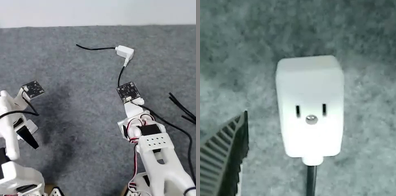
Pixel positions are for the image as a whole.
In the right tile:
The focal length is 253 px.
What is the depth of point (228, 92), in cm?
14.3
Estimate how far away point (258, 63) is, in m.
0.14
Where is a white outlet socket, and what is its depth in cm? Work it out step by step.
Position in the image: (309, 105)
Edges: (279, 113), (343, 108)
Size in pixels = √((343 - 279)² + (113 - 108)²) = 64 px
Actual size ≈ 3.0 cm
Depth = focal length · actual size / size in pixels = 253 · 3.0 / 64 = 11.9 cm
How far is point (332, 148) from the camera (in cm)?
13.0
